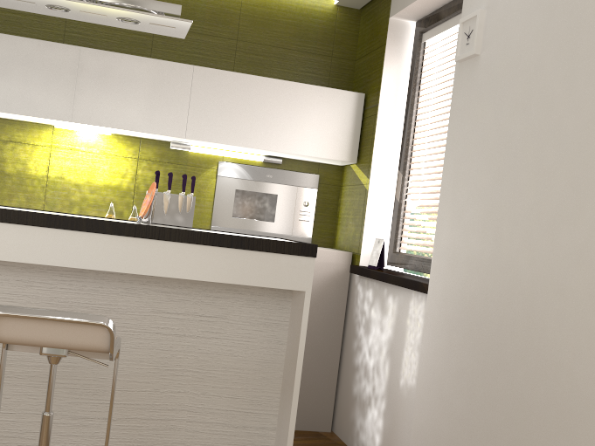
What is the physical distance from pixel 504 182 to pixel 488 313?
0.47 metres

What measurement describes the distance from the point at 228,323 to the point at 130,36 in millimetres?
2257

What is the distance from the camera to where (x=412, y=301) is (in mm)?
3737

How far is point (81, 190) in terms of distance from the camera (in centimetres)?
469

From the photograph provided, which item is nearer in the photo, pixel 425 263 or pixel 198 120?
pixel 425 263

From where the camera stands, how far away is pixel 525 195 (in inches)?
104

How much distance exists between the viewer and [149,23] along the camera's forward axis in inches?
130

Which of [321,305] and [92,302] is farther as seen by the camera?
[321,305]

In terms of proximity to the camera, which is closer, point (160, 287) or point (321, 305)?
point (160, 287)

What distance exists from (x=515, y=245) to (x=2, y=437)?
83.9 inches

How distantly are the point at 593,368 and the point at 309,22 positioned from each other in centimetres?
340

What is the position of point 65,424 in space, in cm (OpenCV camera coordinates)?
(-95, 83, 315)

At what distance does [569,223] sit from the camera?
2380 mm

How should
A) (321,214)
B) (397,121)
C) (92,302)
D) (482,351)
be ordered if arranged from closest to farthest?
(482,351), (92,302), (397,121), (321,214)

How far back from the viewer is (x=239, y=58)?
491 centimetres

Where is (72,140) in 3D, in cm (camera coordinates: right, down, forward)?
(-136, -50, 467)

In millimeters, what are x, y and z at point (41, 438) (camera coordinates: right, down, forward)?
(-840, 708, 2523)

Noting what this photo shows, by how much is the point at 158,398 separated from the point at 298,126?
2.03 m

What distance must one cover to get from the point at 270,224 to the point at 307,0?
1469 mm

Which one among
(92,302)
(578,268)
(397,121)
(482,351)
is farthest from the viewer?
(397,121)

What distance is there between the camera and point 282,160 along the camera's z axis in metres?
4.99

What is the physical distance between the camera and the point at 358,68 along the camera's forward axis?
5.02 meters

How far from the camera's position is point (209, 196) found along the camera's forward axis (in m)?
4.88
